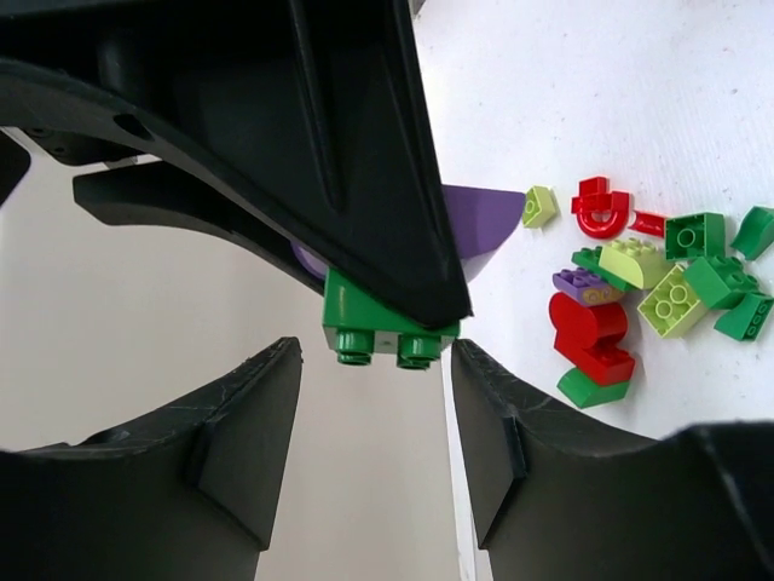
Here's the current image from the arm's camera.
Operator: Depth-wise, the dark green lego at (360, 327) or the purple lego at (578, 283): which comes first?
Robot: dark green lego
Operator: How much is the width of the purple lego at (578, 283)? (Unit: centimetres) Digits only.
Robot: 2.8
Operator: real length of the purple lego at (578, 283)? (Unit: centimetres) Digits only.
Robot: 4.8
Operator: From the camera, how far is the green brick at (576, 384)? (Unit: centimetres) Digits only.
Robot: 40.2
